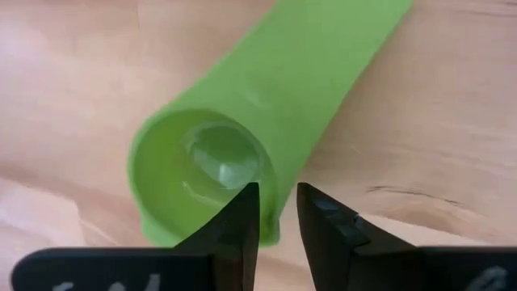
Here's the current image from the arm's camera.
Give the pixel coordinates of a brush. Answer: no brush in view
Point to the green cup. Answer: (202, 162)
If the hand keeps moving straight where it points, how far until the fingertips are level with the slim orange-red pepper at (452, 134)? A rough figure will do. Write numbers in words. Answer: not in the image
